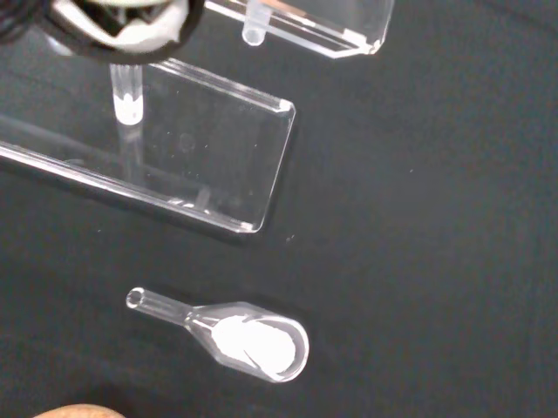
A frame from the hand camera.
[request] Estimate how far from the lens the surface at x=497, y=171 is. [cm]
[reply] 39.4 centimeters.
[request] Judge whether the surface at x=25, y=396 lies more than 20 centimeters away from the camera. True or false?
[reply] True.
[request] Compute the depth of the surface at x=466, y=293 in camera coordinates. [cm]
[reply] 35.8 centimeters.
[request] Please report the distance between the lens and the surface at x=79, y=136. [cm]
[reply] 32.6 centimeters.
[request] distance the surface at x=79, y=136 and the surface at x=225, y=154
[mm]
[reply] 89 millimeters.
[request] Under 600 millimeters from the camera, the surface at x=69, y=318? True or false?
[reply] True.
